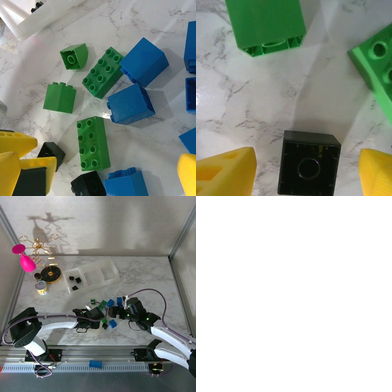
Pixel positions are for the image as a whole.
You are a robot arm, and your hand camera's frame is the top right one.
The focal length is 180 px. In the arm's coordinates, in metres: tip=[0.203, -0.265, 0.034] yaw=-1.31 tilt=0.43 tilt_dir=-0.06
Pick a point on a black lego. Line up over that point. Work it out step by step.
Black lego: pixel (308, 163)
Spot straight below the gripper: (306, 154)
Offset right in the image ~ 0.002 m
Offset up in the image ~ -0.006 m
Image right, in the arm's axes = (cos(yaw), sin(yaw)) = (cos(-1.31), sin(-1.31)) = (0.258, -0.966)
Image up, in the arm's axes = (-sin(yaw), cos(yaw)) = (0.966, 0.258)
Move = offset right * image right + offset up * image up = 0.002 * (0.258, -0.966) + (-0.006) * (0.966, 0.258) = (-0.005, -0.003) m
Goal = tip + move = (0.203, -0.265) + (-0.005, -0.003) = (0.198, -0.268) m
Length of the move = sqrt((-0.005)**2 + (-0.003)**2) = 0.006 m
Lined up to begin with (within 0.02 m)? 0.006 < 0.02, so yes
